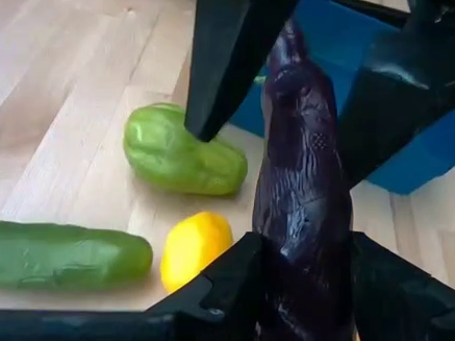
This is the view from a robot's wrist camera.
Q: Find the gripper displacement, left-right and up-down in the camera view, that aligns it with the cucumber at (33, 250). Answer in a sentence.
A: The offset is 6.1 in left and 2.0 in down.
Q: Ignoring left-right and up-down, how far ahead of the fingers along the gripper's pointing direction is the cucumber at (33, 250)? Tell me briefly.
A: Something like 3.4 in.
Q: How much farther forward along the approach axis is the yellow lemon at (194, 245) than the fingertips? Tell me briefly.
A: 3.9 in from the fingertips.
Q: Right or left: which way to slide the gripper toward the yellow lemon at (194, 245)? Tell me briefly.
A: Should be left.
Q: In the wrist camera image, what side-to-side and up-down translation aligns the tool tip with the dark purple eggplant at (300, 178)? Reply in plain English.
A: 0.0 in right and 1.0 in up to line up with the dark purple eggplant at (300, 178).
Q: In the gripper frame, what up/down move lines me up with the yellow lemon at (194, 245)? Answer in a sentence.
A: The TCP, moving up or down in the tool frame to center on the yellow lemon at (194, 245), needs to go 2.1 in down.
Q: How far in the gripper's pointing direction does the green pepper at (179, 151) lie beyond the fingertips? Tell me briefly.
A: Close to 6.1 in.
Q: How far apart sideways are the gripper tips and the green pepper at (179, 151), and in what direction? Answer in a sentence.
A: That's 3.0 in left.
